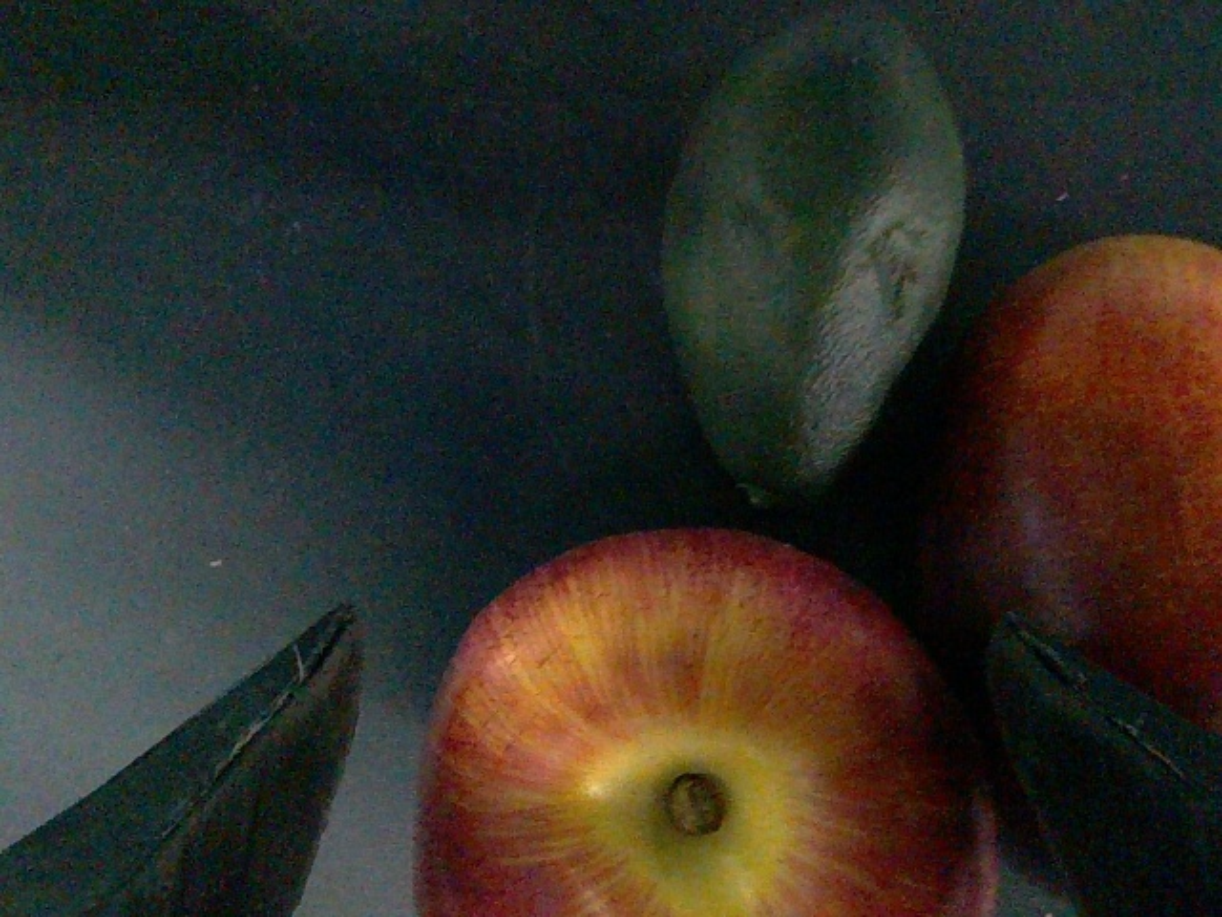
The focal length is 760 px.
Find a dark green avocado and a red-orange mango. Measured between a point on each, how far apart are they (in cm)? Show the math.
Dark green avocado: at (814, 249), depth ~ 12.3 cm
Red-orange mango: at (1098, 440), depth ~ 11.5 cm
Offset in the image plane ~ 5.2 cm
Depth offset = 12.3 - 11.5 = 0.8 cm
Total distance = sqrt(offset in the image plane**2 + depth offset**2) = sqrt(5.2**2 + 0.8**2) = 5.3 cm
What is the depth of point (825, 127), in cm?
12.6
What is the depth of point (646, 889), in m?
0.09
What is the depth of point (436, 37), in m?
0.19
